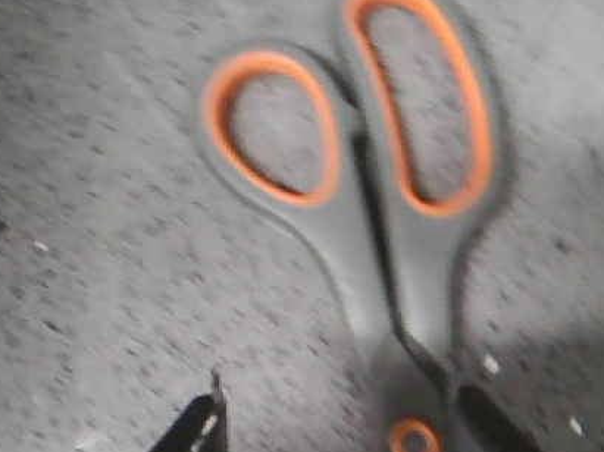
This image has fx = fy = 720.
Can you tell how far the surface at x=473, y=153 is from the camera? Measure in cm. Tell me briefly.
The surface at x=473, y=153 sits about 18.9cm away.
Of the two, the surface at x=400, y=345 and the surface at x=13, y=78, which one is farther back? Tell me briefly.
Probably the surface at x=13, y=78.
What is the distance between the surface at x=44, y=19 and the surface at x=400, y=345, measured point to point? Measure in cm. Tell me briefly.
Around 13.7cm.
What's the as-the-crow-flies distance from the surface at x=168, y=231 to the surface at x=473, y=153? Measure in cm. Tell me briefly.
My estimate is 8.4cm.
